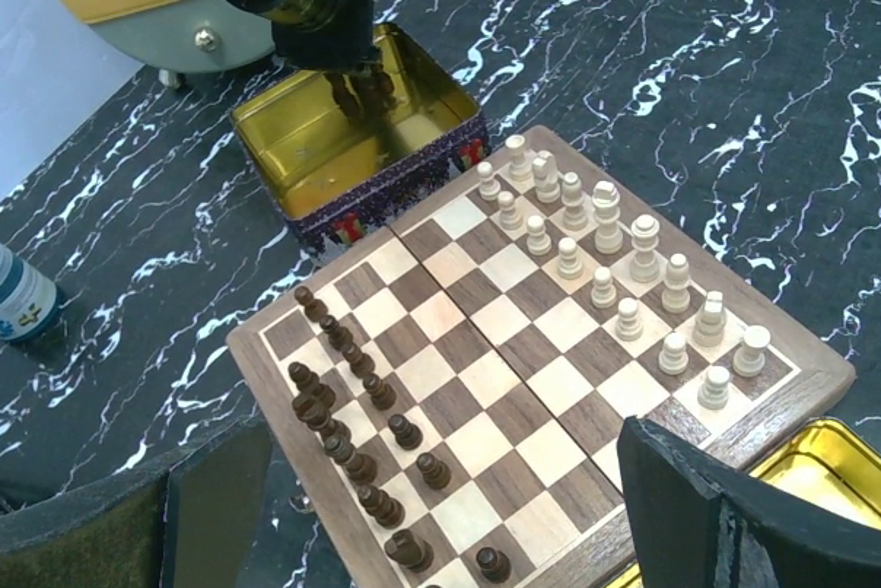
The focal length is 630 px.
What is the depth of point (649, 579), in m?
0.126
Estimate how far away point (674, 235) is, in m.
0.407
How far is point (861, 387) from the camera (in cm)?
35.6
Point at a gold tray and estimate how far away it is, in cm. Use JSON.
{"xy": [824, 467], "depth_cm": 33.0}
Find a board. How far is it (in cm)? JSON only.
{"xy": [528, 502], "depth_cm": 34.1}
